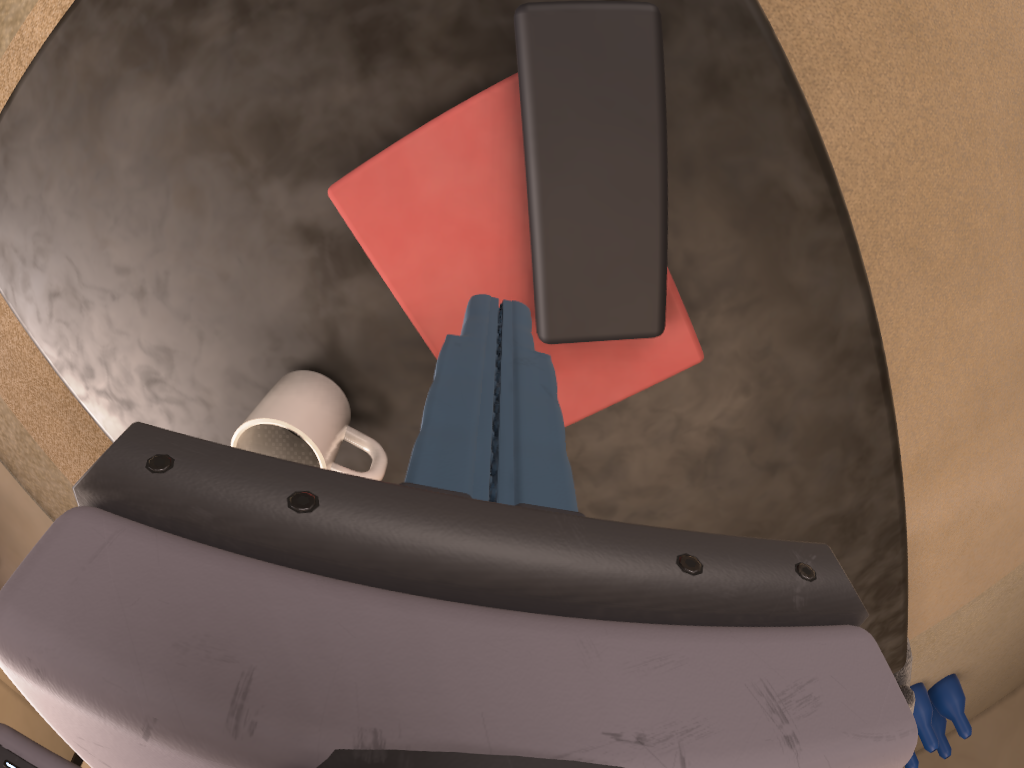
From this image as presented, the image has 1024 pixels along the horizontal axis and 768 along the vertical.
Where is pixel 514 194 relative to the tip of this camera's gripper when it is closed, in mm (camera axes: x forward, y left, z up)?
(87, -8, 87)

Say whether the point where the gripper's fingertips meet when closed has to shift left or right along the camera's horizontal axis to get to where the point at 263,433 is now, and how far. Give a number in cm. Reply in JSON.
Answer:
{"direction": "left", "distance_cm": 17.7}

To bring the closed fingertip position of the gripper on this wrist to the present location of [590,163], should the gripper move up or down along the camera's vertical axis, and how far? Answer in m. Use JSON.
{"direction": "up", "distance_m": 0.095}

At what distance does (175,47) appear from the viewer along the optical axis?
0.848 ft

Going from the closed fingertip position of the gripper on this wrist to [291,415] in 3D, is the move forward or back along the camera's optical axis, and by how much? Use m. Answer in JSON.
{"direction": "forward", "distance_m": 0.110}

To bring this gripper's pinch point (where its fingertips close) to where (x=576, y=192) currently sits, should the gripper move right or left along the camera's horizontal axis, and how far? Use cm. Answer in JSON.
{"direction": "right", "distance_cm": 4.2}

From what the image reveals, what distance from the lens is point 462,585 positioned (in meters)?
0.06

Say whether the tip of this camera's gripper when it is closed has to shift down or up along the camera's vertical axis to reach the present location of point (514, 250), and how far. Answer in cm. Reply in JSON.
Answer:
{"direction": "up", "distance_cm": 5.7}

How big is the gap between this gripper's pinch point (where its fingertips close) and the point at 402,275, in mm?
133

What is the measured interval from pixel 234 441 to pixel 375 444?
0.10 metres

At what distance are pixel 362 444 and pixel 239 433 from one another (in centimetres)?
9.4

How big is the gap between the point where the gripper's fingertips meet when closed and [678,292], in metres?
0.17

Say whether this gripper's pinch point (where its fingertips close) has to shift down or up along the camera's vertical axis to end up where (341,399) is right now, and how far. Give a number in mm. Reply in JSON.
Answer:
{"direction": "down", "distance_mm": 34}

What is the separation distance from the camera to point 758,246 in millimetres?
331

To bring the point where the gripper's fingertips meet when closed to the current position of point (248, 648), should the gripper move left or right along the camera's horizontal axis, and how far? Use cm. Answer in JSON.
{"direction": "left", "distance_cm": 2.1}

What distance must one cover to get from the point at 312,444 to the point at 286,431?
9.2 cm

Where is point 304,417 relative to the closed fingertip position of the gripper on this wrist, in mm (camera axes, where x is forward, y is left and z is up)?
(116, 126, -44)

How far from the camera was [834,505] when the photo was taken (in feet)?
1.46

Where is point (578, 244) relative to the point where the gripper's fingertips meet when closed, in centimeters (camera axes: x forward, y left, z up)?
(8.0, -4.4, 5.5)

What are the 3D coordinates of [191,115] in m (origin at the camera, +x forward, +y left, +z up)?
(0.283, 0.218, 0.182)
